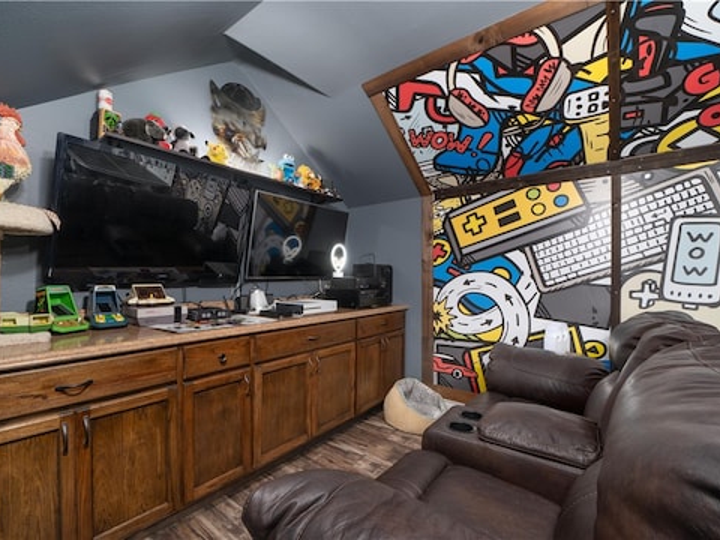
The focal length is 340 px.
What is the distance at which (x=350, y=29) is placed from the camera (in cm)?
192

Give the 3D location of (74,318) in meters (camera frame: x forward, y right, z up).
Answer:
(1.44, -1.29, -0.22)

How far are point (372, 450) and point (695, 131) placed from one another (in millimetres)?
2713

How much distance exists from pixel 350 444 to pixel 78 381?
1.69 meters

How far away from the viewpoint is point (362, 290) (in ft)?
9.03

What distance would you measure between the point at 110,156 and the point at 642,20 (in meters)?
2.71

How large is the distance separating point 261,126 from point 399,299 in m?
1.96

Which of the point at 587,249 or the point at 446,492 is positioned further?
the point at 587,249

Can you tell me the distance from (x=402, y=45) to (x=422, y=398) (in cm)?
253

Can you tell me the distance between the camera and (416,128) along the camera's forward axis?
2.55 metres

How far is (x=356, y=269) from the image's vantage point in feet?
10.5

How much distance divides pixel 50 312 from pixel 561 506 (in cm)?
209

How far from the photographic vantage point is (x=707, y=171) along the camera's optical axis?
6.70 feet

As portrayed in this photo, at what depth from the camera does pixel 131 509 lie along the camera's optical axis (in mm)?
1349

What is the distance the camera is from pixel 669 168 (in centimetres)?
214

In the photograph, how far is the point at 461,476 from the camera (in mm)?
1225

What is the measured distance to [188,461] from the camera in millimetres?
1514

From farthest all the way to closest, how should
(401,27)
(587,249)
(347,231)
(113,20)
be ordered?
(347,231), (587,249), (401,27), (113,20)

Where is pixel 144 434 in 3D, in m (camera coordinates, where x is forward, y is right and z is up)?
(1.38, -0.92, -0.70)

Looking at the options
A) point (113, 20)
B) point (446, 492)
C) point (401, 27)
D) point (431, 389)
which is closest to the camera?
point (446, 492)

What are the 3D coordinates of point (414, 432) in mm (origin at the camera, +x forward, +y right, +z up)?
(2479, 388, -1193)

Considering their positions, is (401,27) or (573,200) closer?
(401,27)

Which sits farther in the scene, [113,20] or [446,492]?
[113,20]
